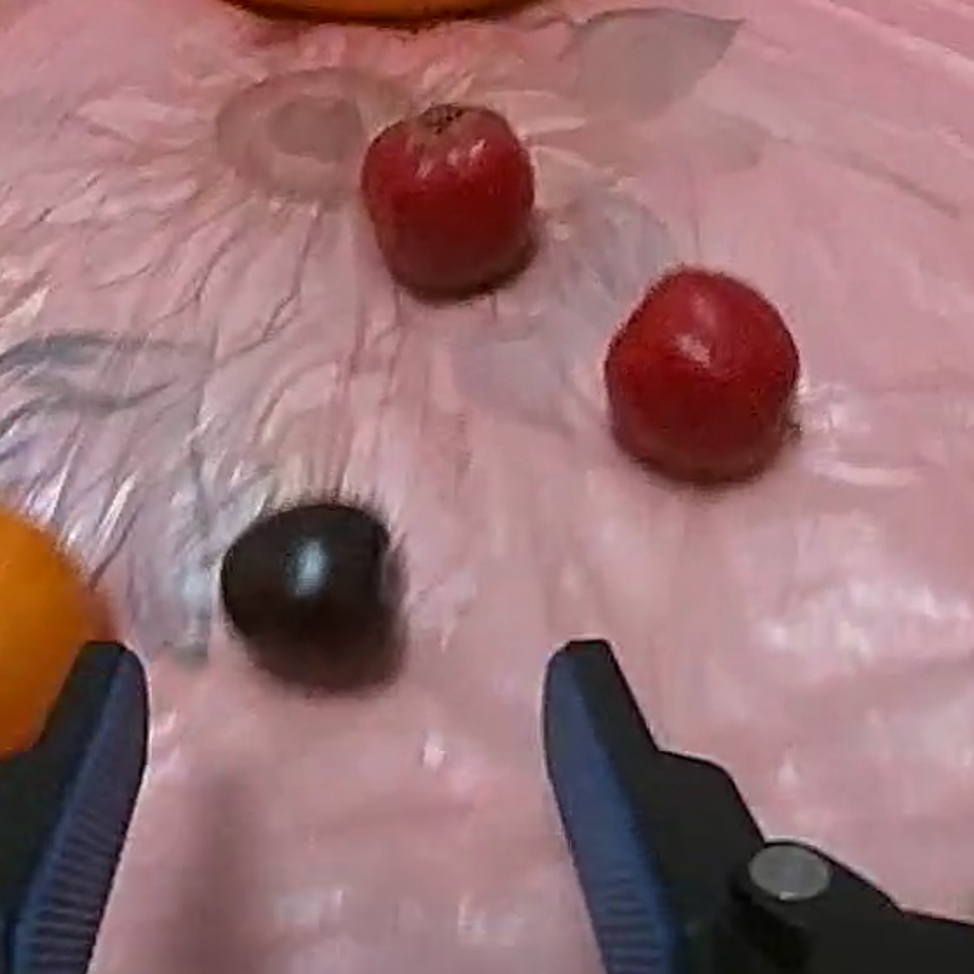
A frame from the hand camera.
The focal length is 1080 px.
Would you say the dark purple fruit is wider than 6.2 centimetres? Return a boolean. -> false
